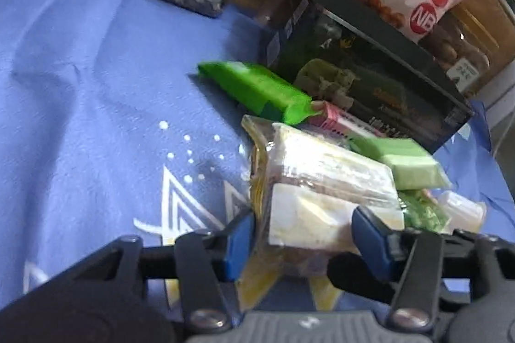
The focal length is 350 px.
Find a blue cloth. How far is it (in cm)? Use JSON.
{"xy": [48, 105], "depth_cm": 12.9}
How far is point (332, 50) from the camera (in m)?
0.26
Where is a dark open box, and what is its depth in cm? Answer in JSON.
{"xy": [374, 77], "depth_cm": 28.4}
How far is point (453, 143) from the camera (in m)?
0.48
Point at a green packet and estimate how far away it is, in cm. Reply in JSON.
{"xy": [254, 87], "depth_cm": 22.5}
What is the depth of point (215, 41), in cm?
28.0
